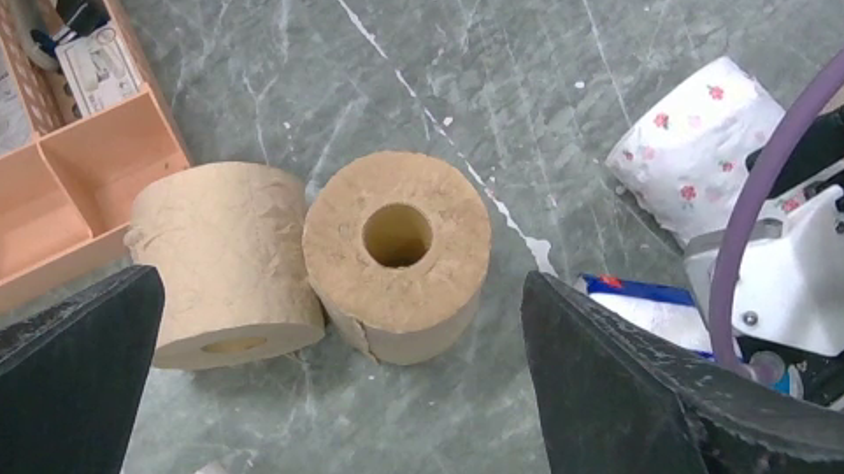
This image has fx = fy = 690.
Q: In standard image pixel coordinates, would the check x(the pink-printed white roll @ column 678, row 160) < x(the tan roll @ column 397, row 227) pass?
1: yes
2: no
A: 2
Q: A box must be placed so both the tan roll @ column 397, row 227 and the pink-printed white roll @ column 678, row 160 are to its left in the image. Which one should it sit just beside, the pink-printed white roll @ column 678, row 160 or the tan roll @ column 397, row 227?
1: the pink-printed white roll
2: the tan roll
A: 1
